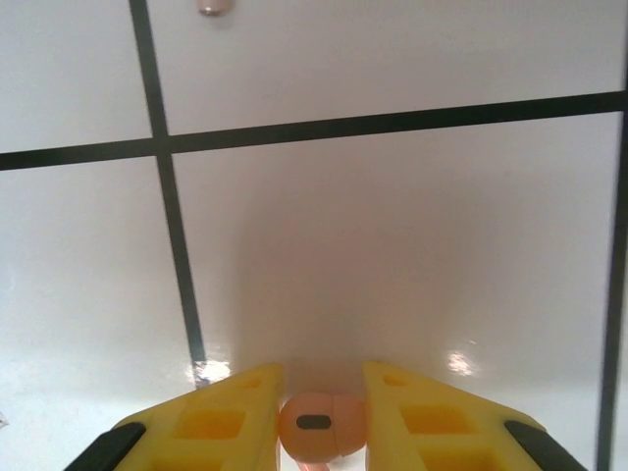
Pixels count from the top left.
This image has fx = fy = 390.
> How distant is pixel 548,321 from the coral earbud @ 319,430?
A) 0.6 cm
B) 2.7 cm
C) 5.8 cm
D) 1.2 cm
C
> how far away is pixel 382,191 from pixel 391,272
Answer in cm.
1.9 cm.
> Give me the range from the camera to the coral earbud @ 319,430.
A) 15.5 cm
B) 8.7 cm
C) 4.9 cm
B
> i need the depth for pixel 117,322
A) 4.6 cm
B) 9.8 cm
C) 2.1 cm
B
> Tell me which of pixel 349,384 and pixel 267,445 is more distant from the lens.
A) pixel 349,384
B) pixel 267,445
A
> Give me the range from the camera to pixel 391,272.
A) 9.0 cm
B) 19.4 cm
A
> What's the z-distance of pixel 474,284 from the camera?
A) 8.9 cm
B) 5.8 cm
A
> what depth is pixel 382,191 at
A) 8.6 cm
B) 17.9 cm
A
